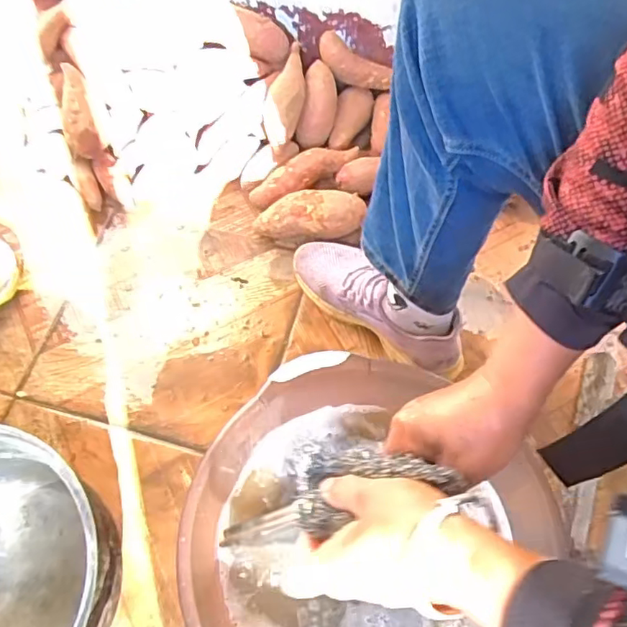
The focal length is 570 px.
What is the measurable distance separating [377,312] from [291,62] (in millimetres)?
397

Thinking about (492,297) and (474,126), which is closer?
(474,126)

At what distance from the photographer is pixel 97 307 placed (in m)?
0.769

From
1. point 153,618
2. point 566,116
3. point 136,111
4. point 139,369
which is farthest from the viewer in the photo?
point 136,111

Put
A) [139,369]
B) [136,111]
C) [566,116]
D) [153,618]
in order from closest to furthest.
[566,116] → [153,618] → [139,369] → [136,111]

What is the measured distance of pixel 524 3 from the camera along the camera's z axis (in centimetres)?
34.9

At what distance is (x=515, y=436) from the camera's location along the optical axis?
358 mm

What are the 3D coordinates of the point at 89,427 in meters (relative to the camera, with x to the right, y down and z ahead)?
(-0.273, 0.139, 0.699)

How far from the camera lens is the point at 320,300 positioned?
0.753 meters

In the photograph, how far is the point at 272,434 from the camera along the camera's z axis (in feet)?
2.025

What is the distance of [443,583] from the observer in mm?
303

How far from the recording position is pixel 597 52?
0.341m

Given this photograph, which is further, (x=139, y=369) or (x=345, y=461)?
(x=139, y=369)

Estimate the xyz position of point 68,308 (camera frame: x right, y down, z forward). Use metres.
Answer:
(-0.327, -0.006, 0.768)

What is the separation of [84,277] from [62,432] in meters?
0.213

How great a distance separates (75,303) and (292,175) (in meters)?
0.343

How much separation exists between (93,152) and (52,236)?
0.133 m

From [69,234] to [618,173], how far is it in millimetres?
727

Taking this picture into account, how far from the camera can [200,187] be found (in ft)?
2.833

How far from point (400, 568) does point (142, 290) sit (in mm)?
564

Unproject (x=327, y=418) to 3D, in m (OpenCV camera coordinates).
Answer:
(0.015, 0.115, 0.632)

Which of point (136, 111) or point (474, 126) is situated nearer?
point (474, 126)

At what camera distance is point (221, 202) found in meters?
0.850
